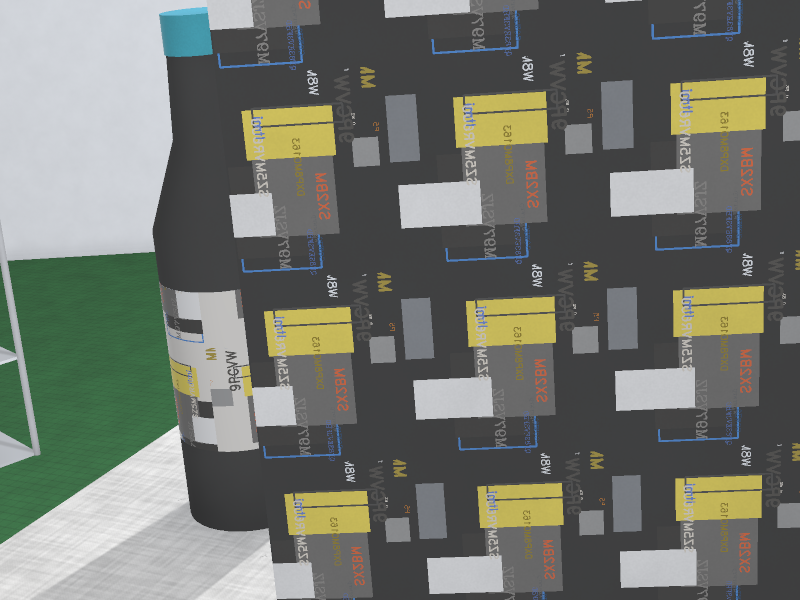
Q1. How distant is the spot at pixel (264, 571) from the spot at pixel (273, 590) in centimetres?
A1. 1.7 centimeters

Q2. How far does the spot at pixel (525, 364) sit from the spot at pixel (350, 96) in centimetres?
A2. 10.0 centimeters

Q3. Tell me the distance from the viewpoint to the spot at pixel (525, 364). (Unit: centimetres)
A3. 41.9 centimeters

